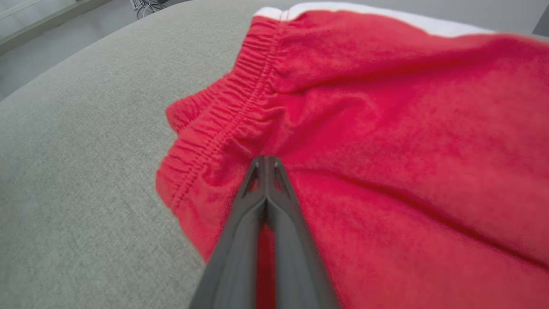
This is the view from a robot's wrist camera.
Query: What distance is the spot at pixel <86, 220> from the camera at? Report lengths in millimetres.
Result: Approximately 134 mm.
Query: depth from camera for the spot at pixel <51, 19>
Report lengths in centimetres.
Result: Maybe 182.4 cm.
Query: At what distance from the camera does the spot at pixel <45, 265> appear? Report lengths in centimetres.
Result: Close to 12.1 cm.
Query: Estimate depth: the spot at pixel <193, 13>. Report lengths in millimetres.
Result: Its depth is about 371 mm.
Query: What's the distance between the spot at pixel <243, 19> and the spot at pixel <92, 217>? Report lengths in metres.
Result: Roughly 0.288 m.
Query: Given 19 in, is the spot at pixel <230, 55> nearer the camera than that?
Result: Yes.
